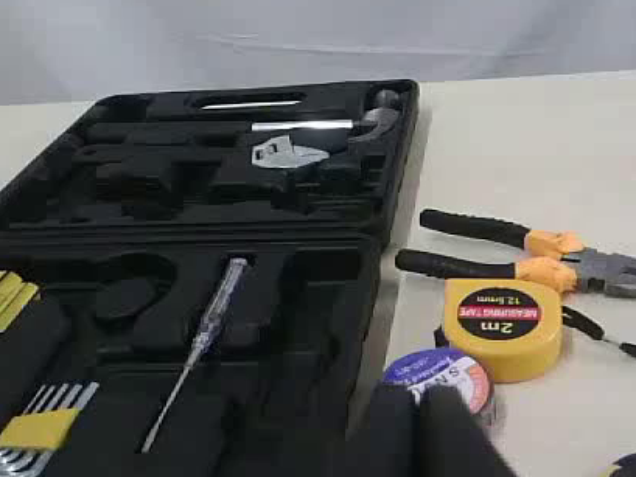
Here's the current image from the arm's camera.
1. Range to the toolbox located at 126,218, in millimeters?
477 millimeters
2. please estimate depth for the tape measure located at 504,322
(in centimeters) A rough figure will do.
37 centimeters
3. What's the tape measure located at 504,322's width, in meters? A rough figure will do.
0.05 meters
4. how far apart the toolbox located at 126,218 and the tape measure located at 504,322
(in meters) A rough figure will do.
0.25 meters
